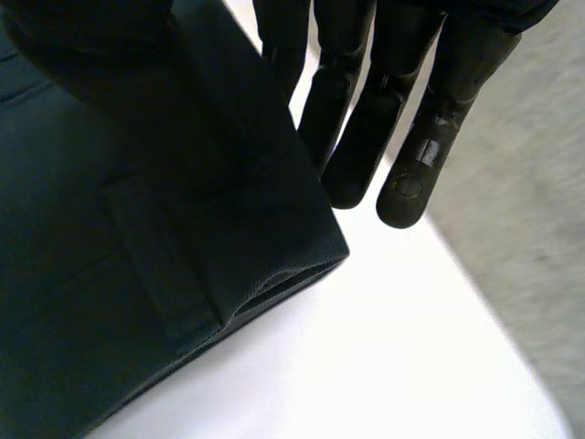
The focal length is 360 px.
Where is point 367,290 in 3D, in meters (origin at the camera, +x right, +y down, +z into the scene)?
(0.104, 0.097, 0.475)

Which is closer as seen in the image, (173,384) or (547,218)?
(173,384)

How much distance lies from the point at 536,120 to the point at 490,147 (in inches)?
2.55

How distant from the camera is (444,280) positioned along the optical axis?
0.555m

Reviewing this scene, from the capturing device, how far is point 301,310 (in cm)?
41.6

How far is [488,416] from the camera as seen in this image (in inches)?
18.74

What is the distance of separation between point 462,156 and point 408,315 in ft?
0.851

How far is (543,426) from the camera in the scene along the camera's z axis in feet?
1.697

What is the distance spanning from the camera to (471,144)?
21.46 inches

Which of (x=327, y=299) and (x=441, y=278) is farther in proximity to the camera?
(x=441, y=278)

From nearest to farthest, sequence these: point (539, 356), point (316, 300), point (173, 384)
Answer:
point (173, 384) < point (316, 300) < point (539, 356)

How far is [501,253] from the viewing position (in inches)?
21.65

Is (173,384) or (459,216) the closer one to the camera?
(173,384)

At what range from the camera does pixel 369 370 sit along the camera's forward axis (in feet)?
1.385

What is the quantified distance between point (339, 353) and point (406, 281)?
0.163m

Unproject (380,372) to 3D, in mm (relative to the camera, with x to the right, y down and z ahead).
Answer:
(109, 187, 428)

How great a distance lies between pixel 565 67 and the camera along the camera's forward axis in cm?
46.2

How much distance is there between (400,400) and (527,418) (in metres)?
0.236

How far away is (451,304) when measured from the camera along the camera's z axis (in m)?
0.538

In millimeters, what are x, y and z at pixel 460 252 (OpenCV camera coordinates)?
(279, 59, 586)

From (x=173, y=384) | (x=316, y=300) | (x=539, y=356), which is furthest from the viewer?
(x=539, y=356)

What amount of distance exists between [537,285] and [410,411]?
279 mm

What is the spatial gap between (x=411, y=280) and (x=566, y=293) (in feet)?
0.719
